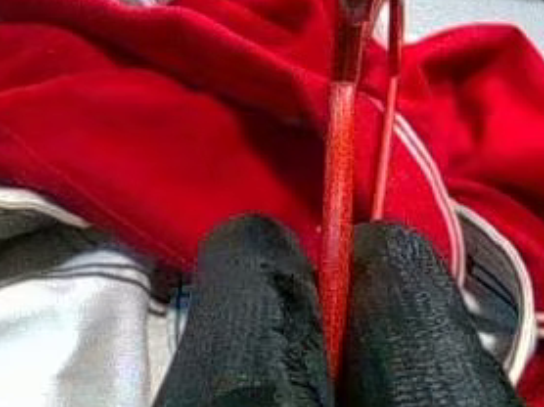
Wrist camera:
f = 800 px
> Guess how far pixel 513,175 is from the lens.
About 281mm from the camera.
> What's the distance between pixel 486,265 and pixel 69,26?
151mm or so.
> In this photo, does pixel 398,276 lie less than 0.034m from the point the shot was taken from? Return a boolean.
false
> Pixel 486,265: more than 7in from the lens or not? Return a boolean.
true
